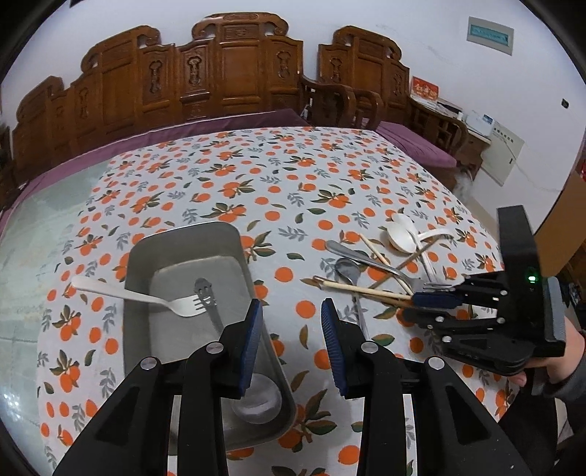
depth difference (the steel spoon @ (211, 308) farther than the white plastic fork @ (147, 297)) (millimetres) = 44
the white plastic fork @ (147, 297) to the surface at (326, 431) straight line (millimetres) = 201
the surface at (316, 214) distance from viewpoint (millimetres) = 332
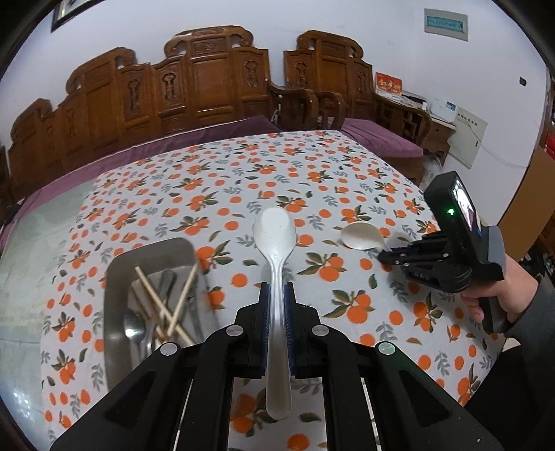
depth difference (the metal tray @ (116, 274) farther than the white speckled spoon @ (276, 239)) (millimetres) = 67
the white speckled spoon @ (276, 239) to the metal tray @ (116, 274) straight line (millimetres) = 221
the surface at (108, 152) distance from viewpoint (millimetres) = 905
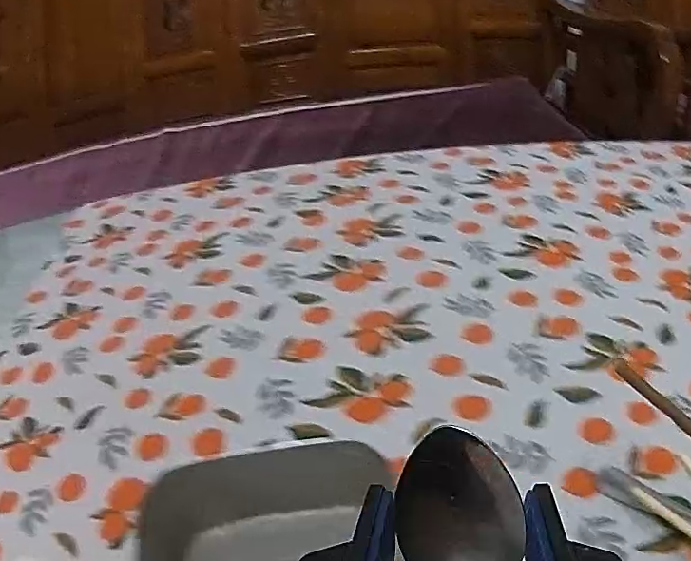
depth difference (the surface at (667, 390) farther than the grey utensil tray @ (235, 500)) (millimetres) = 46
the metal spoon @ (460, 538) to the surface at (667, 390) straight line (millimetres) = 284
the surface at (96, 222) distance from viewpoint (millimetres) = 624
